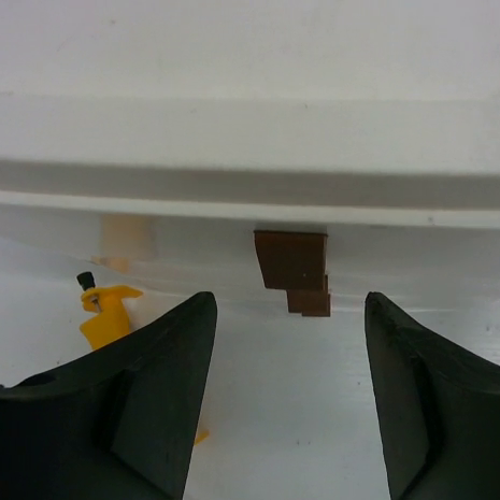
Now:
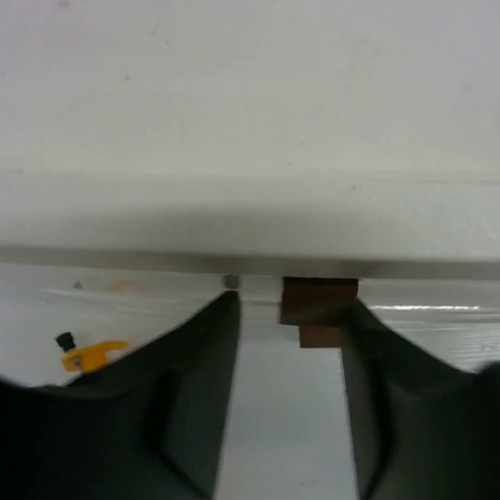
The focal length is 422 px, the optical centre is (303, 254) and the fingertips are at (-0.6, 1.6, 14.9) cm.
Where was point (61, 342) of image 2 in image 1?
[82, 280]
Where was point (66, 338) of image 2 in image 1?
[86, 276]
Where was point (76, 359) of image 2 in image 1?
[95, 297]
